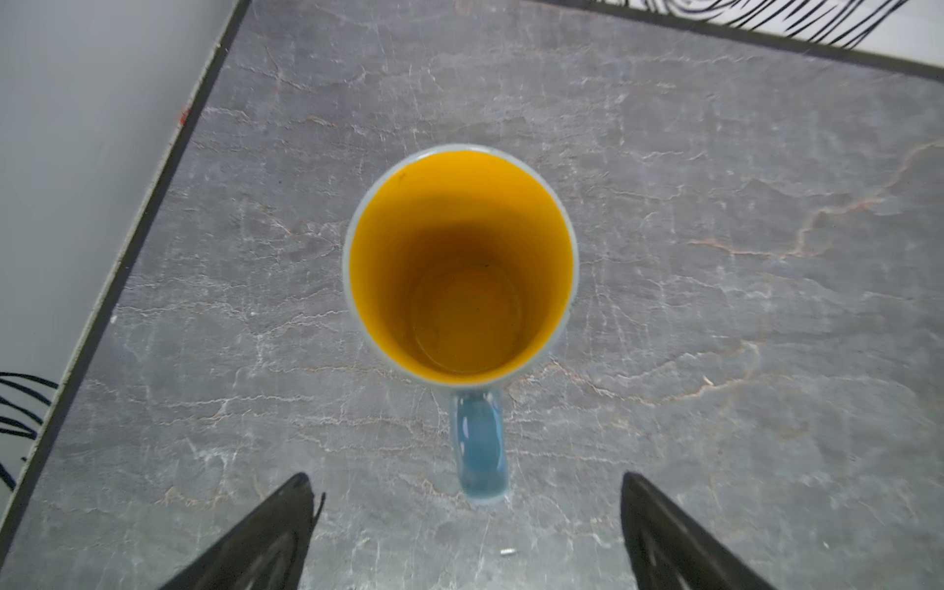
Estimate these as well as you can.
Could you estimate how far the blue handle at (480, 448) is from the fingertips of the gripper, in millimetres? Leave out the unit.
22
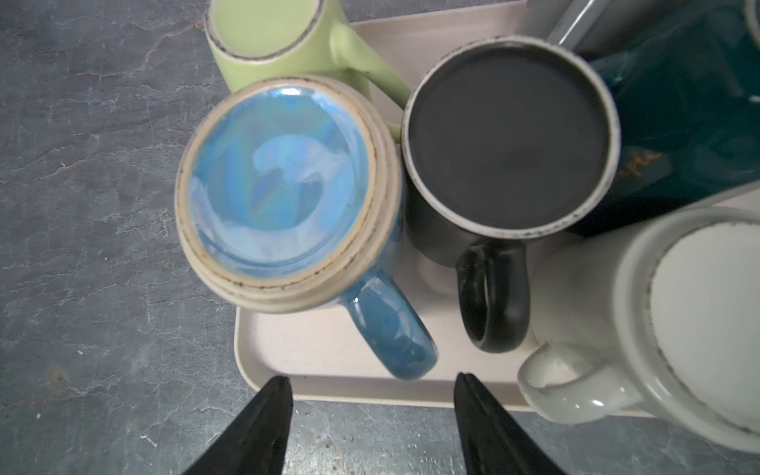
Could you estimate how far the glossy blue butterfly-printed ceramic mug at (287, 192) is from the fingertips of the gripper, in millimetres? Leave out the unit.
70
